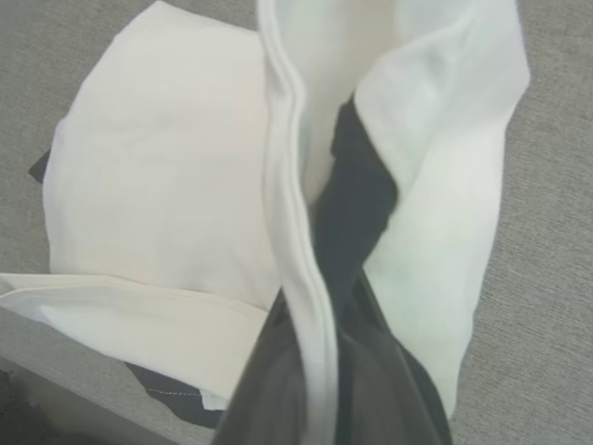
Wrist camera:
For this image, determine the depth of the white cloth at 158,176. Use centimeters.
Its depth is about 20.5 cm.
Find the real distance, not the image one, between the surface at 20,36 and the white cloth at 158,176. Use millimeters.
Around 140 mm.
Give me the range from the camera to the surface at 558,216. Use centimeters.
Somewhere near 19.0 cm.
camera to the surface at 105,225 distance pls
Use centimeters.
Estimated at 21.0 cm.
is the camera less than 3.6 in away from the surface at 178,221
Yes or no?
no
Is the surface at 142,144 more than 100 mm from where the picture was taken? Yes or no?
yes
